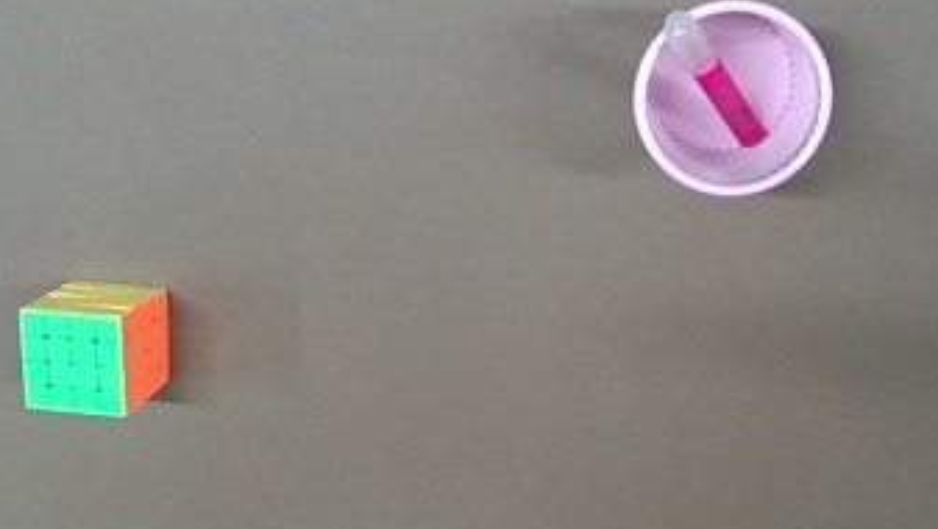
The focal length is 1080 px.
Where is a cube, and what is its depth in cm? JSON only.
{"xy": [90, 335], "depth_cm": 59.1}
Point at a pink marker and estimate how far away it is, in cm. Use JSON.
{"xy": [683, 29], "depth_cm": 47.4}
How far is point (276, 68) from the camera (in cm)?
60.7
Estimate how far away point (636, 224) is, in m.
0.611
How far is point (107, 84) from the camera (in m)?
0.618
